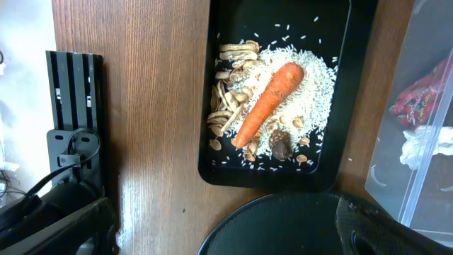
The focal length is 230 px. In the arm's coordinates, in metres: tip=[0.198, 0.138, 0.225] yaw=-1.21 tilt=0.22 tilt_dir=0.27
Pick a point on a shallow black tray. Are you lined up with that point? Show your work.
Shallow black tray: pixel (211, 106)
Spot straight below the gripper: (223, 113)
Error right in the picture: about -0.017 m
Error up in the picture: about 0.009 m
Picture right, in the arm's axes = (cos(yaw), sin(yaw)) = (cos(-1.21), sin(-1.21)) = (0.353, -0.936)
Picture up, in the arm's axes = (-sin(yaw), cos(yaw)) = (0.936, 0.353)
Move = error right * picture right + error up * picture up = -0.017 * (0.353, -0.936) + 0.009 * (0.936, 0.353) = (0.002, 0.019) m
Target = tip + move = (0.198, 0.138) + (0.002, 0.019) = (0.200, 0.157) m
Length of the move = sqrt(0.002^2 + 0.019^2) = 0.019 m
Lined up (within 0.02 m)? 0.019 < 0.02, so yes
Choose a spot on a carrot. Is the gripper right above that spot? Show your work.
Carrot: pixel (269, 103)
Spot straight below the gripper: (223, 113)
Error right in the picture: about 0.058 m
Error up in the picture: about 0.018 m
Picture right, in the arm's axes = (cos(yaw), sin(yaw)) = (cos(-1.21), sin(-1.21)) = (0.353, -0.936)
Picture up, in the arm's axes = (-sin(yaw), cos(yaw)) = (0.936, 0.353)
Move = error right * picture right + error up * picture up = 0.058 * (0.353, -0.936) + 0.018 * (0.936, 0.353) = (0.037, -0.048) m
Target = tip + move = (0.198, 0.138) + (0.037, -0.048) = (0.235, 0.090) m
Length of the move = sqrt(0.037^2 + (-0.048)^2) = 0.061 m
Lined up (within 0.02 m)? 0.061 >= 0.02, so no
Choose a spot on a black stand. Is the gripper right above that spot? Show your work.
Black stand: pixel (71, 121)
Spot straight below the gripper: (223, 113)
Error right in the picture: about -0.207 m
Error up in the picture: about -0.010 m
Picture right, in the arm's axes = (cos(yaw), sin(yaw)) = (cos(-1.21), sin(-1.21)) = (0.353, -0.936)
Picture up, in the arm's axes = (-sin(yaw), cos(yaw)) = (0.936, 0.353)
Move = error right * picture right + error up * picture up = -0.207 * (0.353, -0.936) + (-0.010) * (0.936, 0.353) = (-0.082, 0.190) m
Target = tip + move = (0.198, 0.138) + (-0.082, 0.190) = (0.116, 0.328) m
Length of the move = sqrt((-0.082)^2 + 0.190^2) = 0.207 m
Lined up (within 0.02 m)? 0.207 >= 0.02, so no
